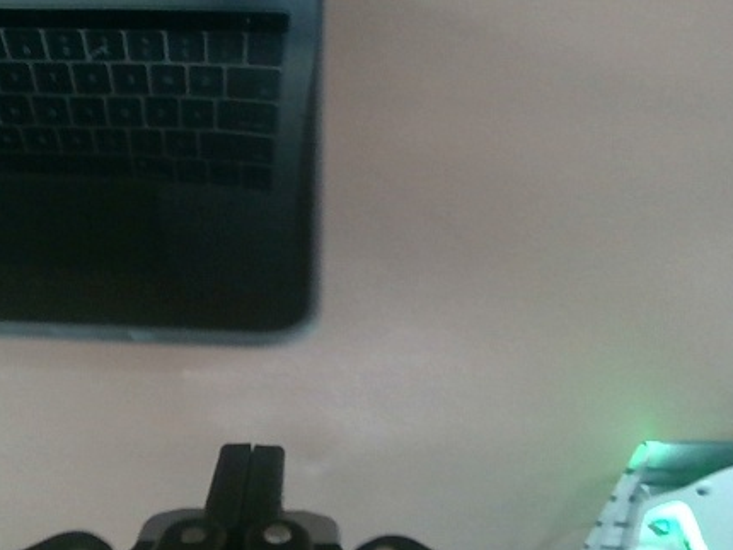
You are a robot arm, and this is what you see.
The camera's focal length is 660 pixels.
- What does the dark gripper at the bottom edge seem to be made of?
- Black plastic or metal
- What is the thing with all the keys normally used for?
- Computing and typing
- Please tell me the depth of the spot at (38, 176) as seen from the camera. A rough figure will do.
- 16 centimeters
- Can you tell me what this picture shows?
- Part of a dark laptop rests on a plain pale surface, with black gripper jaws at the bottom edge and a white device glowing green in the lower right corner.
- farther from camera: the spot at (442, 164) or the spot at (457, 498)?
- the spot at (457, 498)
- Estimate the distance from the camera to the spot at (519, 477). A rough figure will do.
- 53 centimeters
